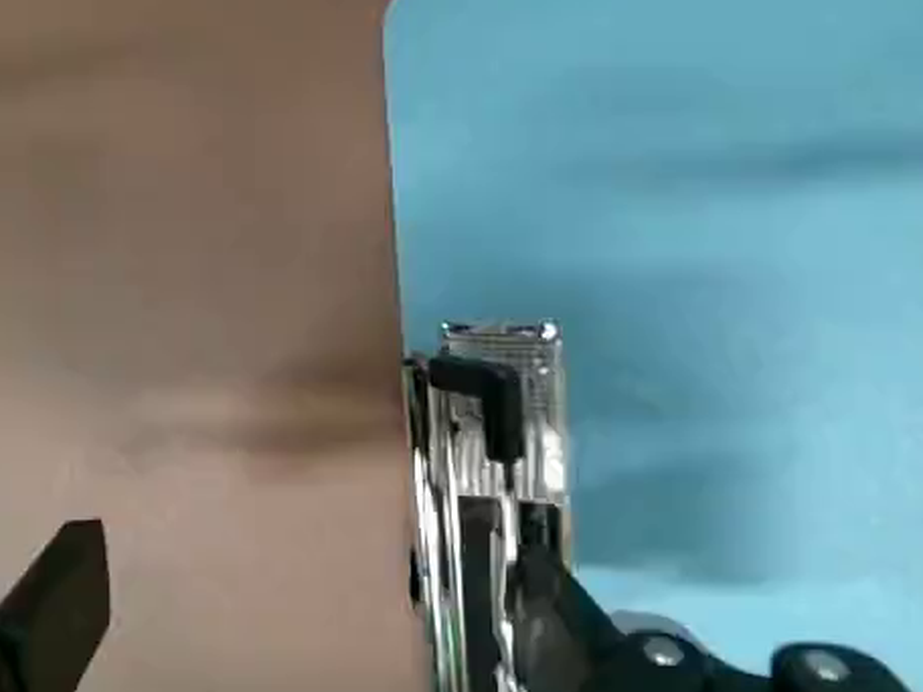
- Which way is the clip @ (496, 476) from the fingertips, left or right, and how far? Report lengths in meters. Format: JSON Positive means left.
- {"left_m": -0.035}
